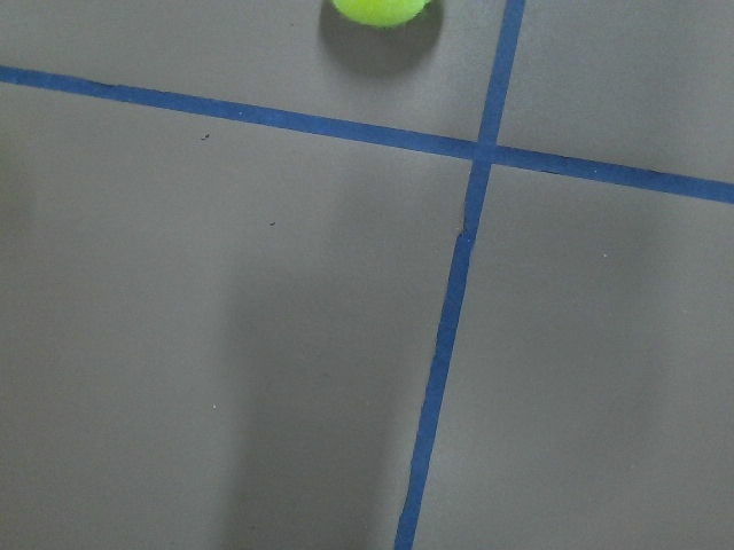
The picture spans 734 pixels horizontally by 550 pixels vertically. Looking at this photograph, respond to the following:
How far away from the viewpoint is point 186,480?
1.034 ft

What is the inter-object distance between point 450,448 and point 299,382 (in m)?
0.092

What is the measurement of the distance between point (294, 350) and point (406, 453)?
86mm

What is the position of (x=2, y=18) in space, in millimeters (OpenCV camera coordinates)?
(-227, -159, 327)

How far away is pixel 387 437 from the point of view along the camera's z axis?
299mm

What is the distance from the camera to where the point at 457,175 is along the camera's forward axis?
29.2 centimetres

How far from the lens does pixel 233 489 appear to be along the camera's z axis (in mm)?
311

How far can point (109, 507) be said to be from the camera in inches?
12.68

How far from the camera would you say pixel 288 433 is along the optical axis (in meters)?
0.306

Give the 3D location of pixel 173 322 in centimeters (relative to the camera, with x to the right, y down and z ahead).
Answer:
(-11.6, 2.9, 31.5)

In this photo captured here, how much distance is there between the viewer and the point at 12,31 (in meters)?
0.327

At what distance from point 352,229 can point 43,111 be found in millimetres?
206

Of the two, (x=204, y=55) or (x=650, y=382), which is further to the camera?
(x=204, y=55)

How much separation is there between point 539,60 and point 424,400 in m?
0.196

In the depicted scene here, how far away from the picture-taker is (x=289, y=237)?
0.305 metres

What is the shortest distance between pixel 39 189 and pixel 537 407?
1.054 ft

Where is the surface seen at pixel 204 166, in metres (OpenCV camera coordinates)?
(-0.096, -0.063, 0.311)

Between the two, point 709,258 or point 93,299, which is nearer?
point 709,258

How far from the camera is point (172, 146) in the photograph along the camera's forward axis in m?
0.313

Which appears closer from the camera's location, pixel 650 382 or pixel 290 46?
pixel 650 382

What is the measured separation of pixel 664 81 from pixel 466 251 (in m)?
0.135
